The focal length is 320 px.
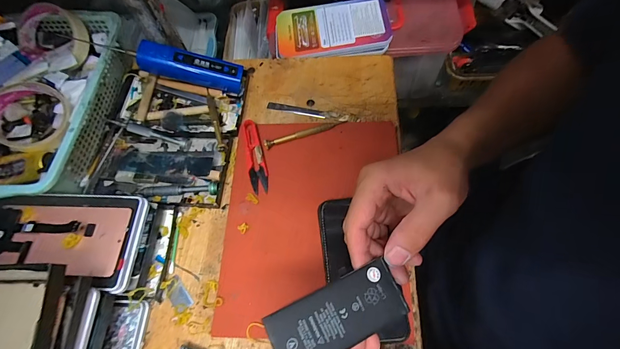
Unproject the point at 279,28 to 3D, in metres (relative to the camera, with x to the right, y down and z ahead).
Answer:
(-0.049, -0.233, 0.509)

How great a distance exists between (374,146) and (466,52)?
37.7 cm

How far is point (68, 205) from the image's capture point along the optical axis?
34.9 cm

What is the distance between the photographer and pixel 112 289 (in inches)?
12.27

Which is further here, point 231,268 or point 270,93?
point 270,93

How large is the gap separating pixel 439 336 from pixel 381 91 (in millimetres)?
348

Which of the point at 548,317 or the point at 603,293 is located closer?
the point at 603,293

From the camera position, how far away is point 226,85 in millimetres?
434

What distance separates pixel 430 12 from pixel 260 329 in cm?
52.9

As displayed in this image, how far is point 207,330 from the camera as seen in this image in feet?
1.083

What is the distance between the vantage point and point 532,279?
29.2 centimetres

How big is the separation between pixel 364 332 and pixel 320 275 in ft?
0.367

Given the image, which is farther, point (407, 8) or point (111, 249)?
point (407, 8)

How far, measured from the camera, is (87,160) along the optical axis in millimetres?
394

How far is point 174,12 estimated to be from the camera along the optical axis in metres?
0.633

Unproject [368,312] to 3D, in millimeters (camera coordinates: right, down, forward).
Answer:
(42, 98, 226)

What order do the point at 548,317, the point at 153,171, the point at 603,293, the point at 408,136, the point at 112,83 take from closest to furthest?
the point at 603,293 → the point at 548,317 → the point at 153,171 → the point at 112,83 → the point at 408,136

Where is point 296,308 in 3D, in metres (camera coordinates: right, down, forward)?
(-0.009, 0.091, 0.217)

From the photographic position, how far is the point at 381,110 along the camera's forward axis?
426 mm

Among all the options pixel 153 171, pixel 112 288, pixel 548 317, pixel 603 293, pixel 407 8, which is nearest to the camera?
pixel 603 293

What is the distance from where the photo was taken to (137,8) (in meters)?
0.367

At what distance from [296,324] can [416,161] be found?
0.150 metres

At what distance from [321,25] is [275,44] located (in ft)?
0.261
